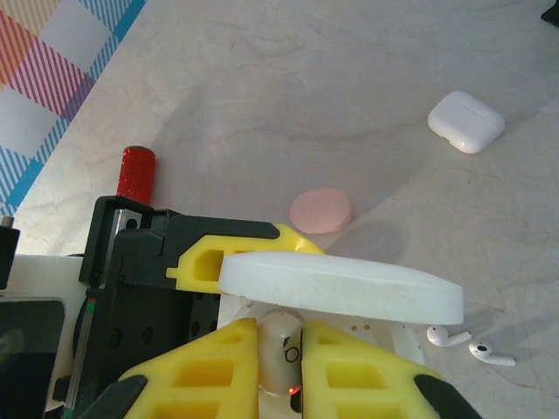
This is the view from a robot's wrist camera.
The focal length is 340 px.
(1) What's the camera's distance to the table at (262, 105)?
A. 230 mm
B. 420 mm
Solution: B
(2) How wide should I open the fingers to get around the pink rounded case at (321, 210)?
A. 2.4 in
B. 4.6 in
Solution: A
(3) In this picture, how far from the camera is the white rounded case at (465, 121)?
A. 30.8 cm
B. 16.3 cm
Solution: A
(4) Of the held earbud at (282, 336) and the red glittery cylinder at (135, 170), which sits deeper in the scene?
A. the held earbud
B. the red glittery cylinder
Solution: B
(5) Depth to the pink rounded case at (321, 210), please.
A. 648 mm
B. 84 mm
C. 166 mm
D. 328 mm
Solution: D
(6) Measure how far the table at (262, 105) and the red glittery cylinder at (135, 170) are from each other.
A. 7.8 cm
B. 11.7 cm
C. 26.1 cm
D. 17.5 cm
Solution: D
